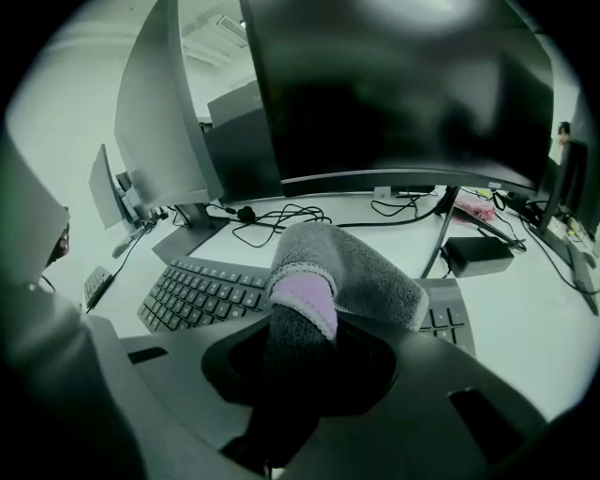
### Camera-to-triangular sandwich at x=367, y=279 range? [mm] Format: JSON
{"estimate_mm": null}

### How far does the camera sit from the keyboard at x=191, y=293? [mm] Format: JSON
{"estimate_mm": 151}

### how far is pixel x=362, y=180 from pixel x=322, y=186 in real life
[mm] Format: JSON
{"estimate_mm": 39}

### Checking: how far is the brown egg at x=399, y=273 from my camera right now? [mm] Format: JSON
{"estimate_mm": null}

